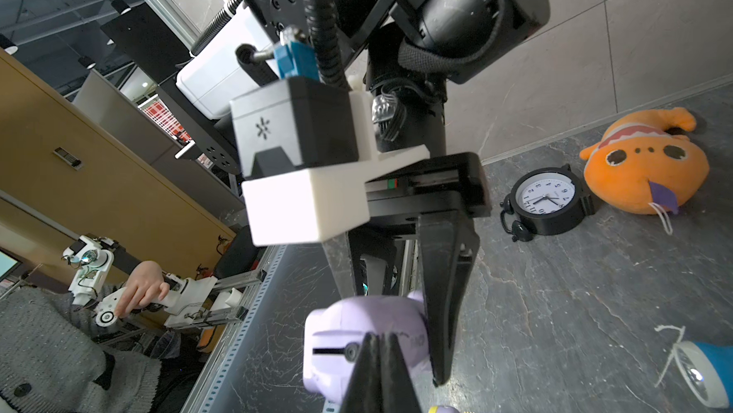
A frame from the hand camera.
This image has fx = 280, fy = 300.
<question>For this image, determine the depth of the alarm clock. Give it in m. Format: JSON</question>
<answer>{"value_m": 0.443}</answer>
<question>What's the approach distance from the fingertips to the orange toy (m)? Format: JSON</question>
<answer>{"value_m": 0.253}</answer>
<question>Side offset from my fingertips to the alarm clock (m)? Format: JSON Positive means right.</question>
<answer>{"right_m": 0.260}</answer>
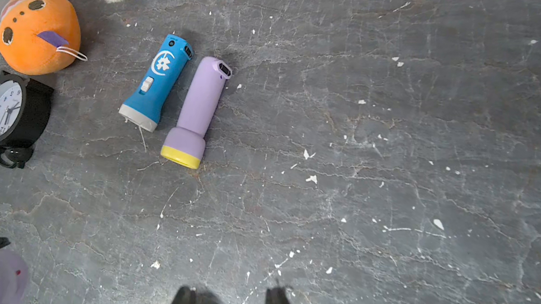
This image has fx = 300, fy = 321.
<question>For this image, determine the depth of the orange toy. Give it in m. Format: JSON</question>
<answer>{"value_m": 0.403}</answer>
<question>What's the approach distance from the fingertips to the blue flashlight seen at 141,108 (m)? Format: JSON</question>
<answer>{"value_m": 0.263}</answer>
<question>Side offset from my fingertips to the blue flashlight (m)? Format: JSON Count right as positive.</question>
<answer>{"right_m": -0.109}</answer>
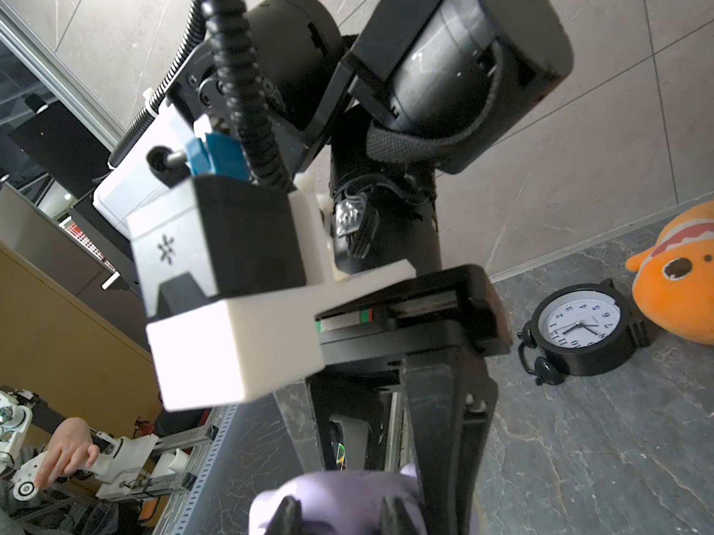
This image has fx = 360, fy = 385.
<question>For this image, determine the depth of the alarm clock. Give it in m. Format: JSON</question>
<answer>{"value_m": 0.422}</answer>
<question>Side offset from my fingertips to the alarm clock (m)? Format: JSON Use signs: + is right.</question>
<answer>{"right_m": 0.281}</answer>
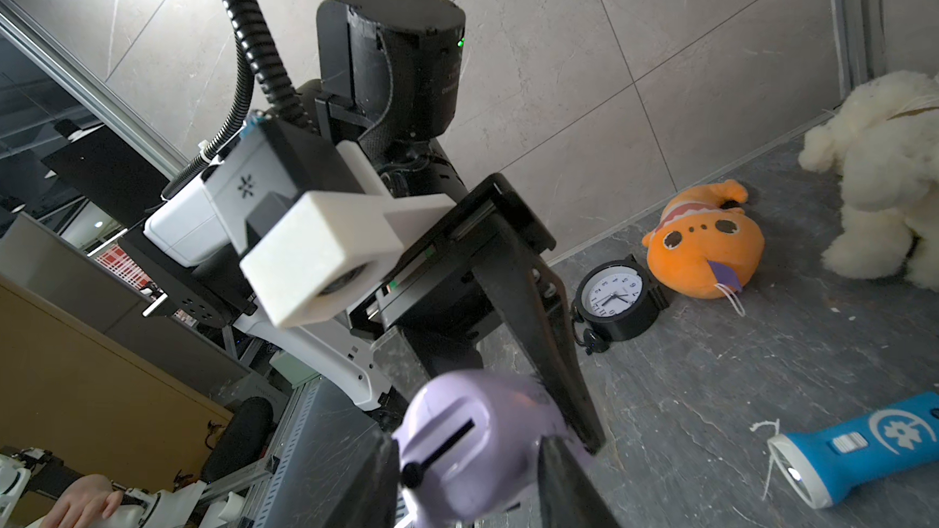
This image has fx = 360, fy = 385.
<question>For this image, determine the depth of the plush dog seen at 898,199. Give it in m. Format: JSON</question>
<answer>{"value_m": 0.308}</answer>
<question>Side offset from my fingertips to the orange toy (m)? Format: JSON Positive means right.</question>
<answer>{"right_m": 0.255}</answer>
